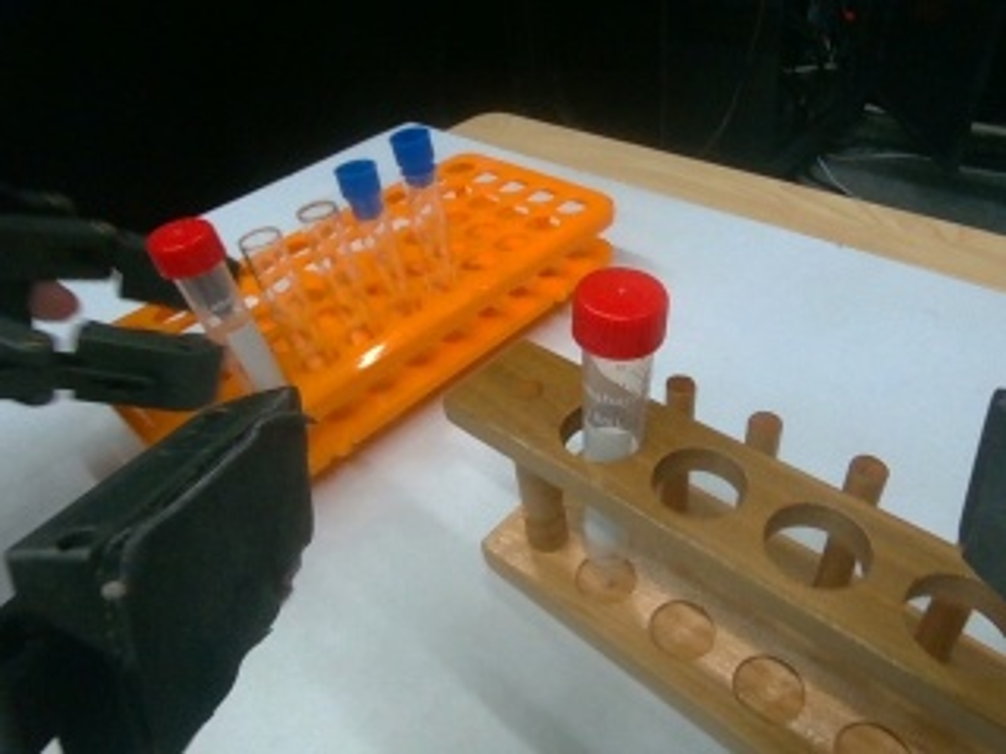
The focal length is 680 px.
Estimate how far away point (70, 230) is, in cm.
23.0
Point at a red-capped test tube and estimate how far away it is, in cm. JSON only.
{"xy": [190, 256], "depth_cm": 21.2}
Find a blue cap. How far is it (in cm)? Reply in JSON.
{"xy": [356, 174], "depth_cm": 25.7}
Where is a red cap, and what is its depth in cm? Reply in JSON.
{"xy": [617, 318], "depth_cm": 14.0}
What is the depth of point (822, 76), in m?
1.73
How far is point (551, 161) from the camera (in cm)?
55.8
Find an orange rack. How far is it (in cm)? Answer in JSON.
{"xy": [526, 221], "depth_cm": 35.2}
